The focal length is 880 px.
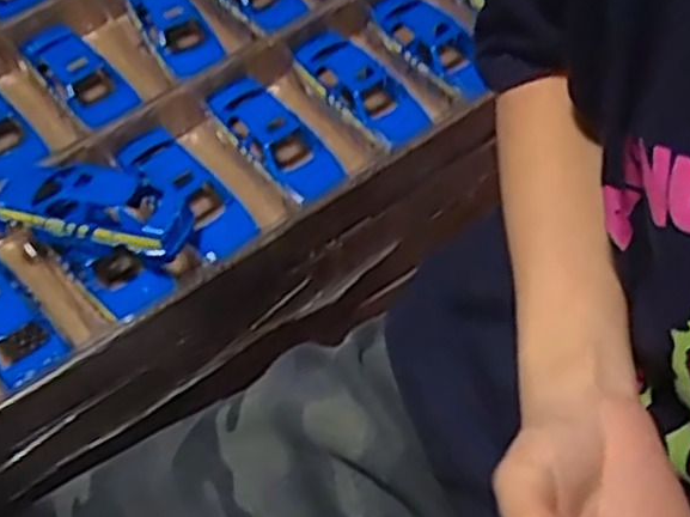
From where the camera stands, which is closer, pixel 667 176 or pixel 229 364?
pixel 667 176

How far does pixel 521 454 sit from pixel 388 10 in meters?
0.512

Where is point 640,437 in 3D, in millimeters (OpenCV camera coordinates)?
(111, 67, 327)

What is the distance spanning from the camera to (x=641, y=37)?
298 millimetres

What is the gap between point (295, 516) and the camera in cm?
51.9

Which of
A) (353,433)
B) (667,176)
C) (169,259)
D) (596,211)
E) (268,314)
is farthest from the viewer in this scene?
(268,314)

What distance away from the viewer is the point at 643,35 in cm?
29.7

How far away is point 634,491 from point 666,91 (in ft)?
0.467

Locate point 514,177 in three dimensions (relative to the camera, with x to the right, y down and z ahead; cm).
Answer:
(8.2, -3.9, 42.5)

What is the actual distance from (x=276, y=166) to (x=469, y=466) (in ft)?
0.909

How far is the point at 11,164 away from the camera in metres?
0.621

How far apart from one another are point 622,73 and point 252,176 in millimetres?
380

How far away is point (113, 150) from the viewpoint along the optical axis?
648mm

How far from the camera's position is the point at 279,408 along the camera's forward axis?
0.532m

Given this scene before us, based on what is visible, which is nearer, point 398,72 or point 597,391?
point 597,391

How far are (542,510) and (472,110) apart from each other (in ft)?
1.430

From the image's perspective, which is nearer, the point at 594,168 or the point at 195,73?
the point at 594,168

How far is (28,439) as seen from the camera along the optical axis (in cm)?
55.6

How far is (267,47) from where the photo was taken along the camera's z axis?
0.693 meters

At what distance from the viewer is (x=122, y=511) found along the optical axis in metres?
0.547

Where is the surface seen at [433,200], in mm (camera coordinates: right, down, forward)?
(70, -46, 700)

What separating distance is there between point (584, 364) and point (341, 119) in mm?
377

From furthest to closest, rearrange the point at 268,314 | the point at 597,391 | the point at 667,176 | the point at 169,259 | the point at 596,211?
the point at 268,314, the point at 169,259, the point at 596,211, the point at 597,391, the point at 667,176
